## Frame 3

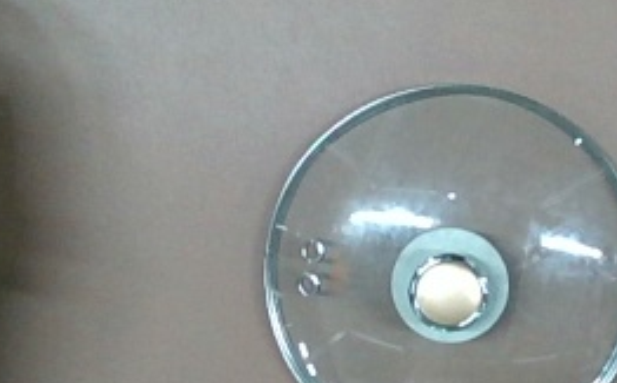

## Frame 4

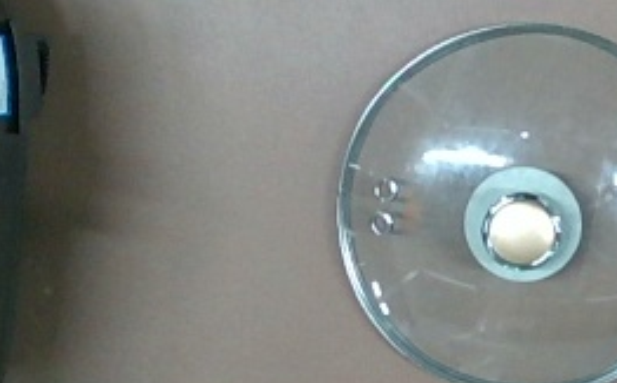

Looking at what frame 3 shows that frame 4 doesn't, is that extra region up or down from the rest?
up
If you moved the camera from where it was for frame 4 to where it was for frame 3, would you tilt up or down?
up
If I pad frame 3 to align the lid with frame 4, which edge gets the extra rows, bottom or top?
bottom
